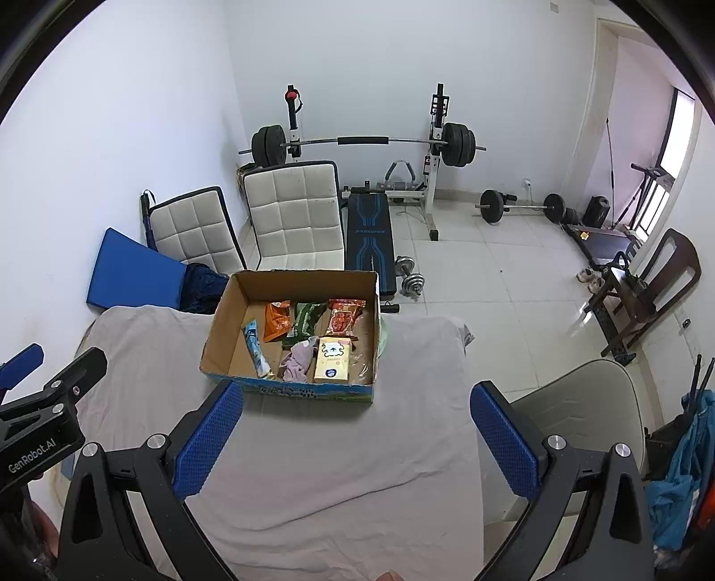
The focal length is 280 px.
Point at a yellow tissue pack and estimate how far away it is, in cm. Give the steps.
Position in the image: (333, 359)
Endpoints: (316, 358), (349, 361)
Apparent size = √((349 - 316)² + (361 - 358)²) = 33 px
True size ≈ 6.4 cm
Depth = focal length · true size / apparent size = 280 · 6.4 / 33 = 54.3 cm
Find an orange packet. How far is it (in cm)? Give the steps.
Position in the image: (275, 320)
Endpoints: (277, 339), (279, 302)
Apparent size = √((279 - 277)² + (339 - 302)²) = 37 px
True size ≈ 8.3 cm
Depth = focal length · true size / apparent size = 280 · 8.3 / 37 = 62.8 cm
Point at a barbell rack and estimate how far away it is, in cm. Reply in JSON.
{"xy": [361, 141], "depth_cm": 155.2}
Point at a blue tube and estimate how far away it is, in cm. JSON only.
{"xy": [255, 346], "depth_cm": 56.3}
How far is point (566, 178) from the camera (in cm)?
188.6
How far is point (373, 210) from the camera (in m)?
1.802
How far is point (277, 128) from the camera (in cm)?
149.8
